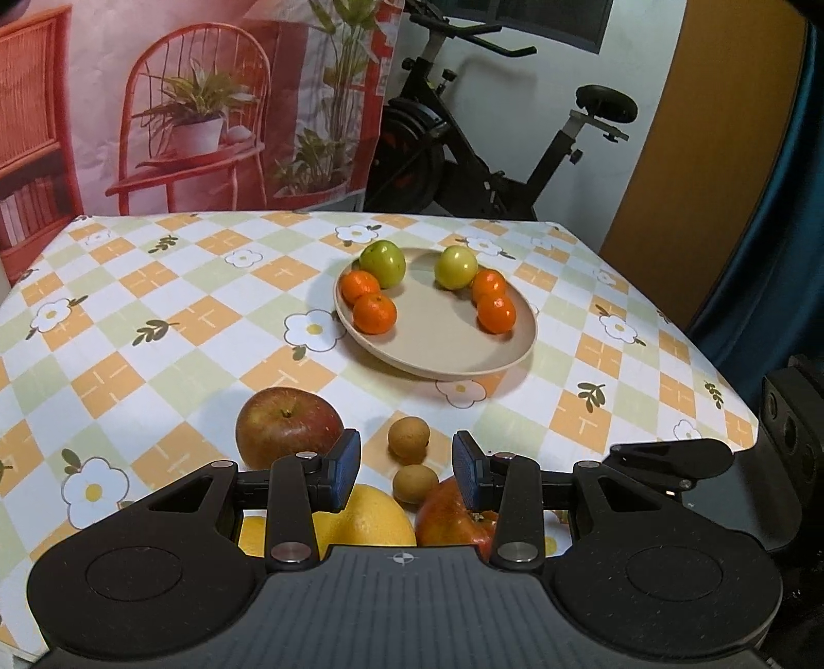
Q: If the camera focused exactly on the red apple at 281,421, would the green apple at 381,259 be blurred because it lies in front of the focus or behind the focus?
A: behind the focus
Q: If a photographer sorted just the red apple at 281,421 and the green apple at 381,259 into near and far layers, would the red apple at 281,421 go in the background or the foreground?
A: the foreground
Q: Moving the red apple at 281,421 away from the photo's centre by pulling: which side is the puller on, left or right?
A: left
